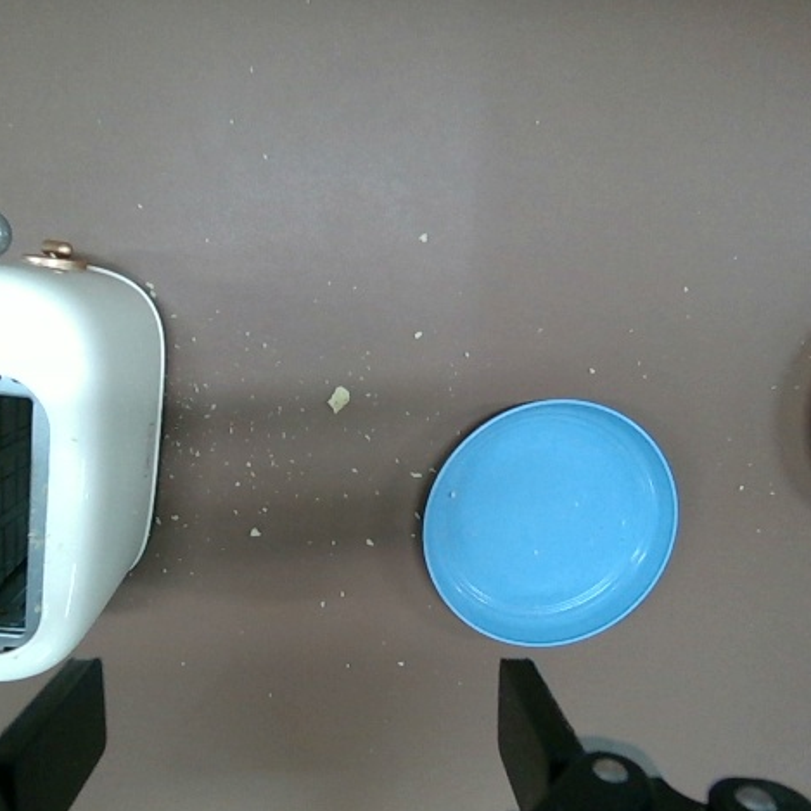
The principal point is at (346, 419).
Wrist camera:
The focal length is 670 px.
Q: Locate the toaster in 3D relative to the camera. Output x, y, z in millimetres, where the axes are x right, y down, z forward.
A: [-149, -34, 324]
